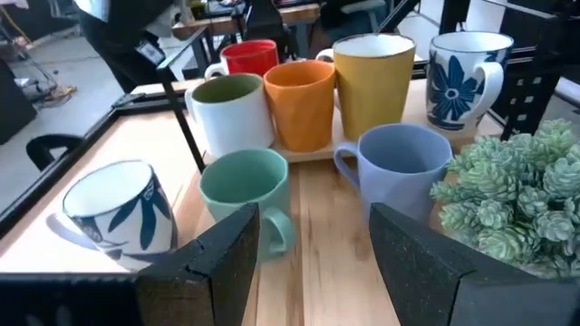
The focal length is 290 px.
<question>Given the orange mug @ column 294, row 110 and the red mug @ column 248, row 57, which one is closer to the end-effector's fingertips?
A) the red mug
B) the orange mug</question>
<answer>B</answer>
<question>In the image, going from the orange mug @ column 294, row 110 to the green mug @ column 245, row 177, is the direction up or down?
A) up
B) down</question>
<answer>B</answer>
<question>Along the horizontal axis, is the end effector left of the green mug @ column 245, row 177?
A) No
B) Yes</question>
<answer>A</answer>
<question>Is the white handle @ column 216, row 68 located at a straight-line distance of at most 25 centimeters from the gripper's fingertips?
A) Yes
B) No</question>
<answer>B</answer>
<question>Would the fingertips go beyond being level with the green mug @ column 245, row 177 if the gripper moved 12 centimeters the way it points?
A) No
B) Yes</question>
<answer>A</answer>
